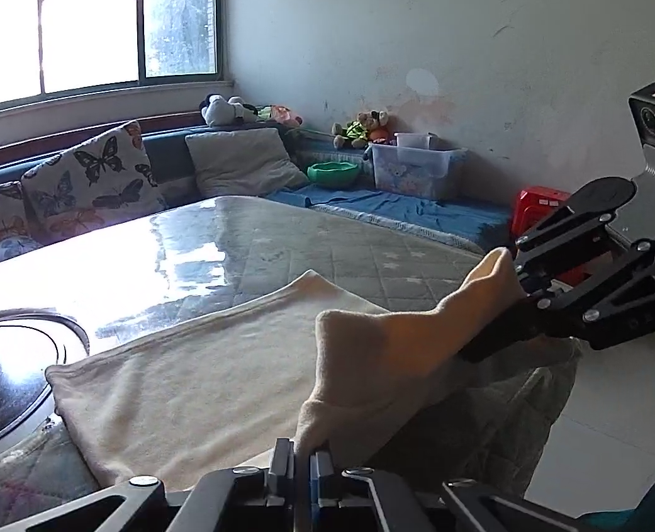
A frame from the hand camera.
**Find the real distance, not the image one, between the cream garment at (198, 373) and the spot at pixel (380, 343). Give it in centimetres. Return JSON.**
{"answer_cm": 19.8}

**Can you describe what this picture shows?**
Black robotic grippers hold a beige cloth over a table with a quilted cover, with cushions, stuffed toys and a plastic storage box by the wall and window behind.

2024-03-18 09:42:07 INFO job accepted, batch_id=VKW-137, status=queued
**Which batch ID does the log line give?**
VKW-137

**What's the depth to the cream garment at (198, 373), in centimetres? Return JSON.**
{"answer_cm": 33.6}

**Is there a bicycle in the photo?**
No, there is no bicycle in the photo.

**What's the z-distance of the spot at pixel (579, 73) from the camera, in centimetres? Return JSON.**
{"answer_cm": 177.1}

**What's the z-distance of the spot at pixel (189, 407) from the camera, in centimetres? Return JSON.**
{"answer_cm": 29.7}

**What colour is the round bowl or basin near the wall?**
The bowl or basin is green.

